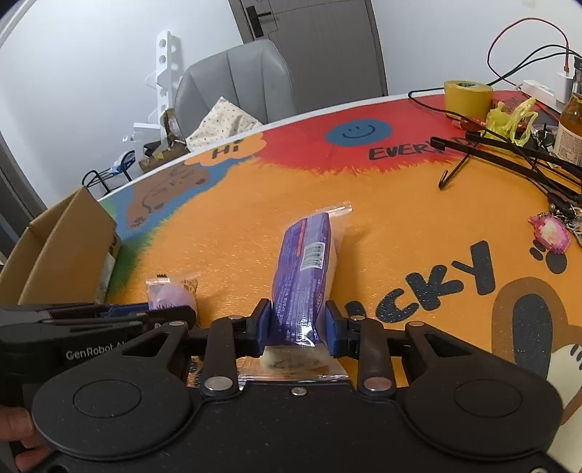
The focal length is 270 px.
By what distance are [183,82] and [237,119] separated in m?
0.291

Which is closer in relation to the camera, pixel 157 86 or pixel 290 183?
pixel 290 183

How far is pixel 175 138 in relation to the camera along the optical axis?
1.572 meters

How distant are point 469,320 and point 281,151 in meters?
0.317

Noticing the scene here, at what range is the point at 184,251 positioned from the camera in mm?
271

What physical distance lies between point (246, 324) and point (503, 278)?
17.9 cm

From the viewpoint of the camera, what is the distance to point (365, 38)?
4.695 feet

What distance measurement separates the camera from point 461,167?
0.828 ft

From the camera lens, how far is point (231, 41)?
140.1 centimetres

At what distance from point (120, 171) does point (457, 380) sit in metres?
2.089

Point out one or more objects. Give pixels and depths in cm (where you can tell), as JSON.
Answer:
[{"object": "yellow tape roll", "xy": [467, 96], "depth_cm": 29.2}, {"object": "yellow plastic bag", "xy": [511, 118], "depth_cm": 23.3}, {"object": "pink keychain", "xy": [549, 233]}, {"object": "long purple snack pack", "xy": [304, 277], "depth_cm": 14.2}, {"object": "grey chair", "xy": [236, 84], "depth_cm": 89.8}]

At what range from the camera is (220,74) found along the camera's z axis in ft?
2.880

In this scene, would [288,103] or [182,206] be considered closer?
[182,206]

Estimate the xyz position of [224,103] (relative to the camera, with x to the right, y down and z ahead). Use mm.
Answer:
(-276, -506, 898)

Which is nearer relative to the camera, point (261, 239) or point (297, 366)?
point (297, 366)

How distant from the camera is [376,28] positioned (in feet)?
4.476

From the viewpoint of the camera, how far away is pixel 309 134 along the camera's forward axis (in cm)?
39.5

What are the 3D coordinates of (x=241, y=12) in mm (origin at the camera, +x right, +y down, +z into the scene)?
(-365, -1450, 1258)
